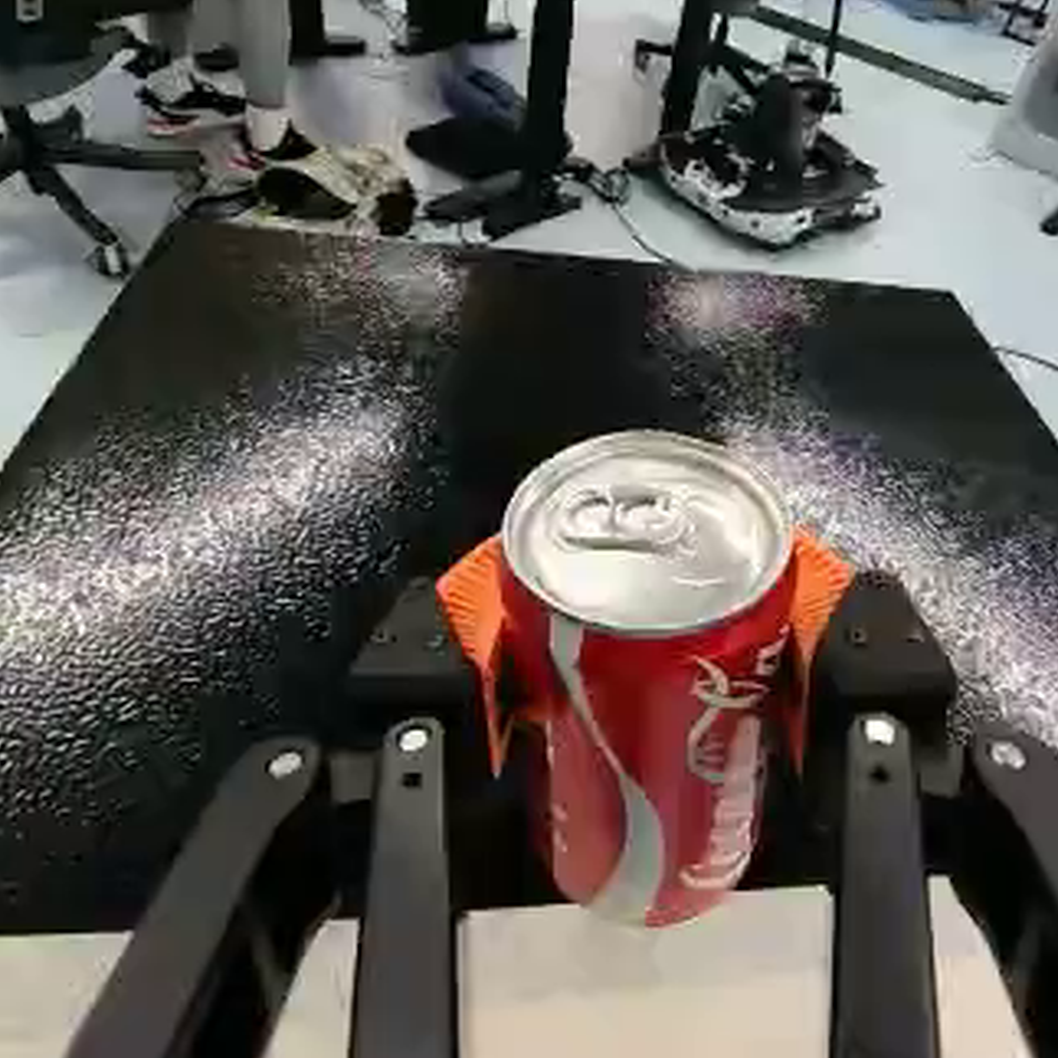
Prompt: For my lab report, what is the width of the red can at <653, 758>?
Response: 4.5cm.

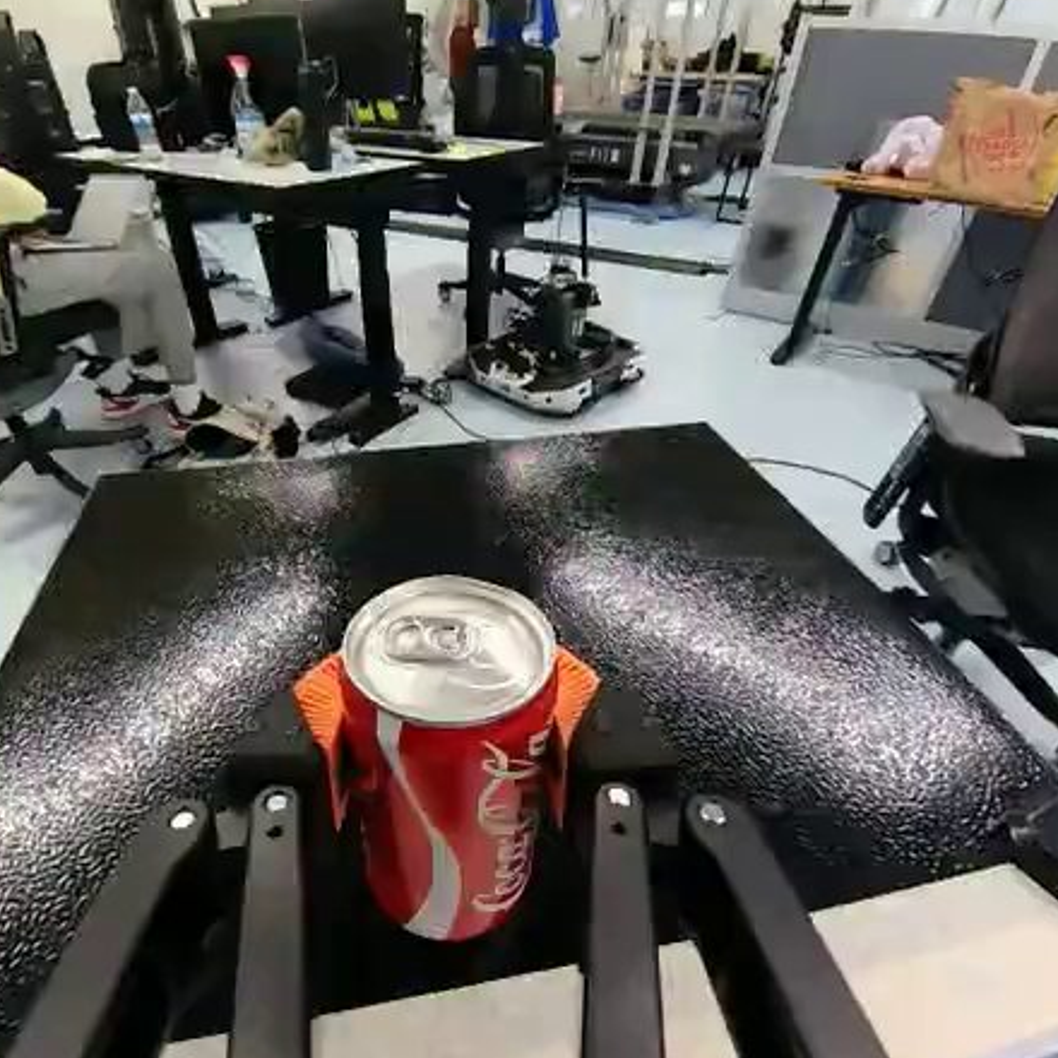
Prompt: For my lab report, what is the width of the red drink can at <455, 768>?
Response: 4.6cm.

